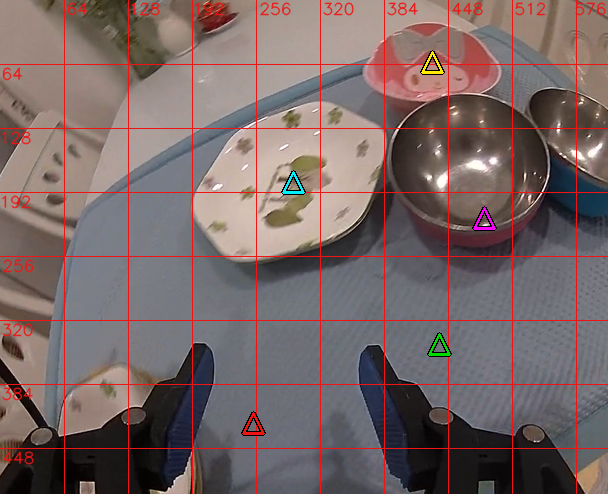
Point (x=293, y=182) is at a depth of thirty-four centimetres.
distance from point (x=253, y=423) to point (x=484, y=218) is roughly twenty-five centimetres
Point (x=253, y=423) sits twenty-three centimetres from the camera.
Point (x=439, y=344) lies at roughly twenty-two centimetres from the camera.
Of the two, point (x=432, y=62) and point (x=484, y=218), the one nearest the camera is point (x=484, y=218).
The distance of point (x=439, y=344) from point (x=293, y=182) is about twenty-one centimetres.
